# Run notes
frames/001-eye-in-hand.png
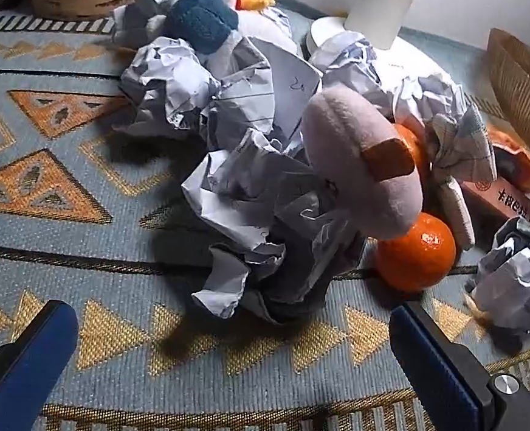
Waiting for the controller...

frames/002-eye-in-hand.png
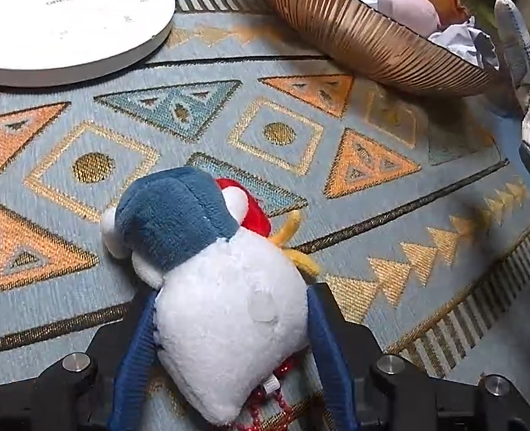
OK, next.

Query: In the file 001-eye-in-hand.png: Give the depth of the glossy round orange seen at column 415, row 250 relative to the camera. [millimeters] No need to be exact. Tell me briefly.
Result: About 153 mm.
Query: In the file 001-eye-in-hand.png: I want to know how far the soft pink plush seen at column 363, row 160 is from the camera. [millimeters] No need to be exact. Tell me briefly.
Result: The soft pink plush seen at column 363, row 160 sits about 103 mm away.
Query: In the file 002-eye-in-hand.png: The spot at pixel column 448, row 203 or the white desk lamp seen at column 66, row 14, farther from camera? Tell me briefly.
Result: The spot at pixel column 448, row 203, it's more distant.
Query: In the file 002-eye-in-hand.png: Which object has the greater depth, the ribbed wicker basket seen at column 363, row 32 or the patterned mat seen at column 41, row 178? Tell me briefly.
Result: The ribbed wicker basket, I'd say.
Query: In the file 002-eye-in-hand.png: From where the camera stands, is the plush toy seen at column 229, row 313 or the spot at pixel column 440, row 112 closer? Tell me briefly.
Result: The plush toy seen at column 229, row 313 is closest.
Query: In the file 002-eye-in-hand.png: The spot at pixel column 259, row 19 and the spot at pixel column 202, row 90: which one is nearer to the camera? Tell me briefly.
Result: The spot at pixel column 202, row 90 is closer to the camera.
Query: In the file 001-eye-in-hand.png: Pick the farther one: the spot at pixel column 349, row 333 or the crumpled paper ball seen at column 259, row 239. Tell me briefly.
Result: The more distant is the spot at pixel column 349, row 333.
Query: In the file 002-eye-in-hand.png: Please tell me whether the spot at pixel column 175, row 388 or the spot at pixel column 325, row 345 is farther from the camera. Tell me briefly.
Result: Probably the spot at pixel column 175, row 388.
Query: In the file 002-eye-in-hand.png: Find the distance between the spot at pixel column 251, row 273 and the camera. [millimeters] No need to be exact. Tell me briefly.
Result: It's 108 mm away.
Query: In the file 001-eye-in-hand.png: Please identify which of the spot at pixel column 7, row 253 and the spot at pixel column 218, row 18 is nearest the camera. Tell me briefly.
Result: the spot at pixel column 7, row 253
